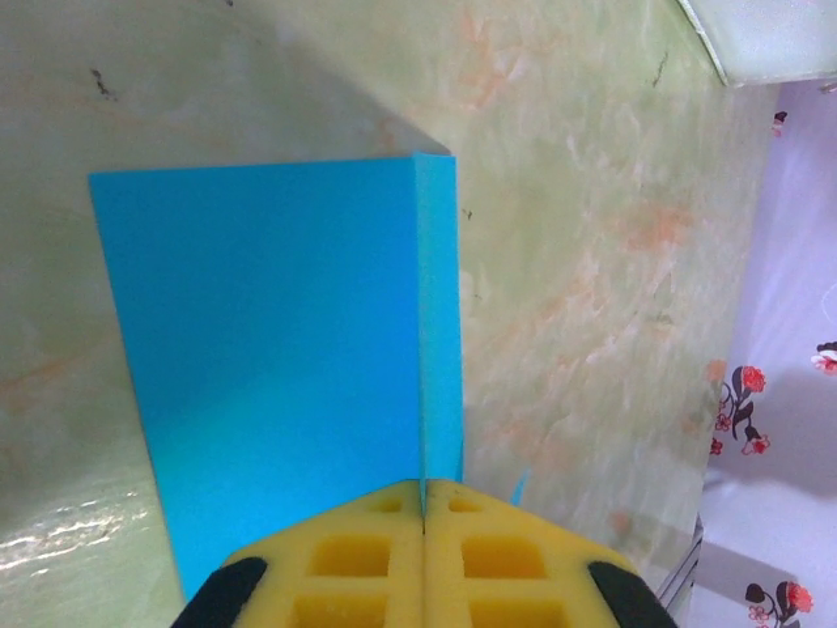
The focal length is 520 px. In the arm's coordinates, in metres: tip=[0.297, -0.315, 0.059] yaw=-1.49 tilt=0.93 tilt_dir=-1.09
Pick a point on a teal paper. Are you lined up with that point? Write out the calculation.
Teal paper: pixel (285, 295)
Where the gripper would land if lowered vertically: (302, 422)
Gap right in the picture ≈ -0.004 m
Gap up in the picture ≈ 0.030 m
Picture right, in the arm's axes = (cos(yaw), sin(yaw)) = (cos(-1.49), sin(-1.49)) = (0.081, -0.997)
Picture up, in the arm's axes = (-sin(yaw), cos(yaw)) = (0.997, 0.081)
Move = gap right × picture right + gap up × picture up = -0.004 × (0.081, -0.997) + 0.030 × (0.997, 0.081) = (0.030, 0.006) m
New position = tip + move = (0.297, -0.315) + (0.030, 0.006) = (0.327, -0.309) m
Distance to move = √(0.030² + 0.006²) = 0.031 m
Lined up (within 0.02 m)? 0.031 ≥ 0.02, so no
